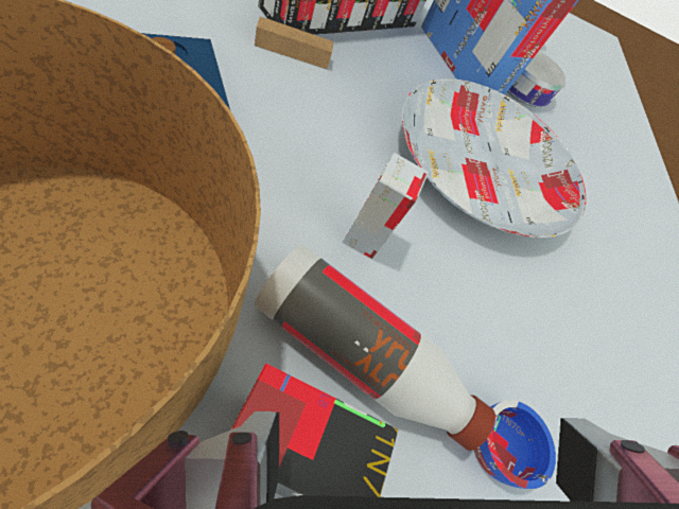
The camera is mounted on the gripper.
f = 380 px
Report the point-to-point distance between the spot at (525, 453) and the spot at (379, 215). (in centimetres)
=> 19
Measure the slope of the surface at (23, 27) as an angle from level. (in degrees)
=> 90
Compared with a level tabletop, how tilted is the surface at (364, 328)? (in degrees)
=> 14
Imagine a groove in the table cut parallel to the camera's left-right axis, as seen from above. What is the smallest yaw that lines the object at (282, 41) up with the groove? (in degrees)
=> 4
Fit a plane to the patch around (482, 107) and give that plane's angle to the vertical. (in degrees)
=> 52
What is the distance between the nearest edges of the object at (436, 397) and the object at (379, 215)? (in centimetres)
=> 4
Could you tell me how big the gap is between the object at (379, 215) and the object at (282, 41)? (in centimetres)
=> 20
